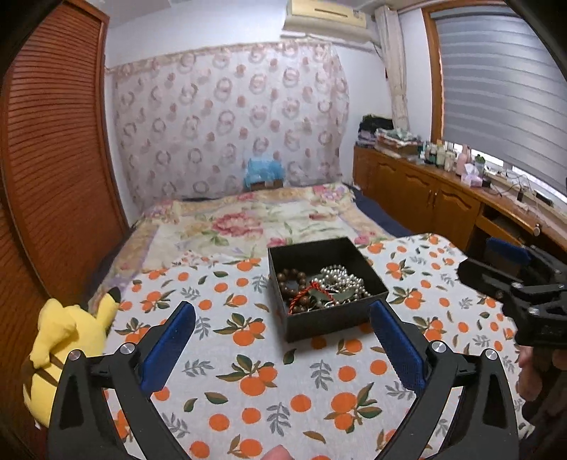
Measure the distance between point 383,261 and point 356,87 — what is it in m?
2.215

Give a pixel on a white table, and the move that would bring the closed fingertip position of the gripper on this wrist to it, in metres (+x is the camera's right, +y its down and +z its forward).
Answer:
[248, 372], offset (-0.039, 0.113, 0.081)

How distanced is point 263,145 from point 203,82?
87.6 centimetres

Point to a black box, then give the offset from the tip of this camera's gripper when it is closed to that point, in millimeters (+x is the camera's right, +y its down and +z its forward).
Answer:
[328, 320], offset (52, 57, 103)

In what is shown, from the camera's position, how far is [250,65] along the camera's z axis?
4.913 ft

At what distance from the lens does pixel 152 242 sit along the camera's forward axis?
91.8cm

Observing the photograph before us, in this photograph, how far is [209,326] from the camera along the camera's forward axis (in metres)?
0.265

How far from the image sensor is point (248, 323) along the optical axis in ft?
0.887

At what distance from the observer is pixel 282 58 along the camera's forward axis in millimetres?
1505

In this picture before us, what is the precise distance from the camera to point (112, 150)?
4.901ft

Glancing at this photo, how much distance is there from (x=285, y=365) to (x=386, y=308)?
17.1cm

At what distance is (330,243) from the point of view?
33.3cm

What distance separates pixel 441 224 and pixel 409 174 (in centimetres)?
47.8

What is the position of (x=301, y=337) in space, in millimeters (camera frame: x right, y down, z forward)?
(22, 116, 243)

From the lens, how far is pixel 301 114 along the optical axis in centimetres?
183.8

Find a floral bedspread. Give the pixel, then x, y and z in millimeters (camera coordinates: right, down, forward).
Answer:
[248,219], at (-187, -113, 1160)

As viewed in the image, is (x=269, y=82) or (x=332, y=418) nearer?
(x=332, y=418)

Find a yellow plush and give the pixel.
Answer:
(67, 340)

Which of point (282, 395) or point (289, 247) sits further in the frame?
point (289, 247)

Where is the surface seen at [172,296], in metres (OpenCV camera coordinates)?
(-0.178, 0.089, 0.309)

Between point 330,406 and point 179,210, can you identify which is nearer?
point 330,406
